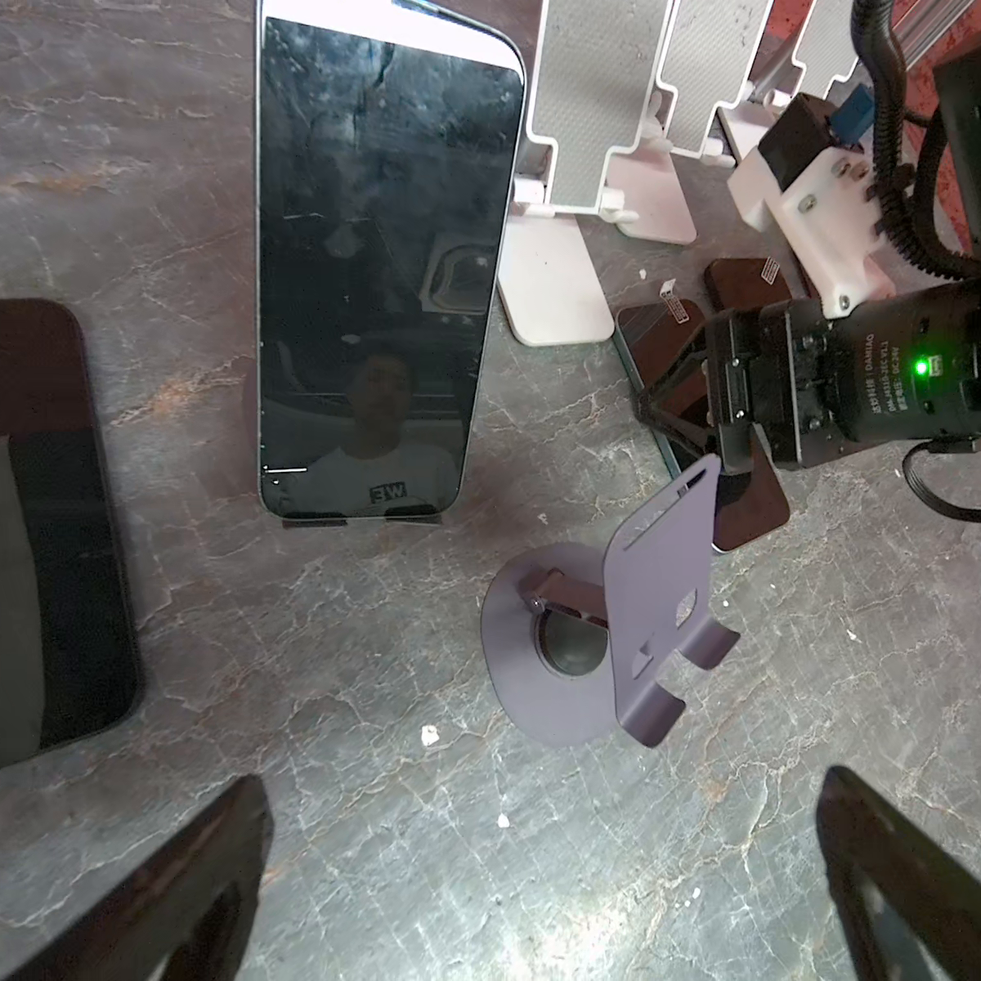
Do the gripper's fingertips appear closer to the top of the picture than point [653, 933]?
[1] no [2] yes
[2]
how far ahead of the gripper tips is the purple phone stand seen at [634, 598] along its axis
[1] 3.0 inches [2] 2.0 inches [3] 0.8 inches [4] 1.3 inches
[1]
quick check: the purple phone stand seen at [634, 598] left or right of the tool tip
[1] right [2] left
[1]
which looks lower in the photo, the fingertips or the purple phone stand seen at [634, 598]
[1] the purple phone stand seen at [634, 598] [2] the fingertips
[2]
